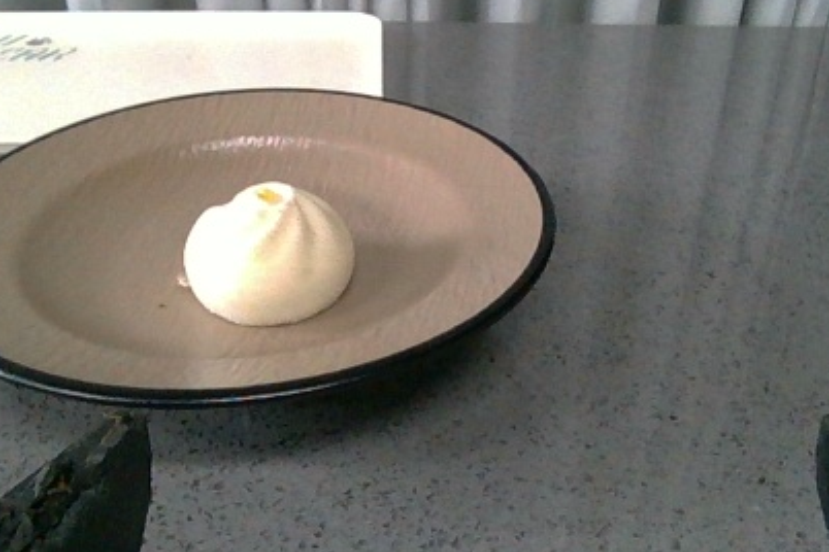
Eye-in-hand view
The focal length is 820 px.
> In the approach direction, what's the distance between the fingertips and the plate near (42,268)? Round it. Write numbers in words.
Eighteen centimetres.
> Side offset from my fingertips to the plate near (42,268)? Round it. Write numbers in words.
Fourteen centimetres to the left.
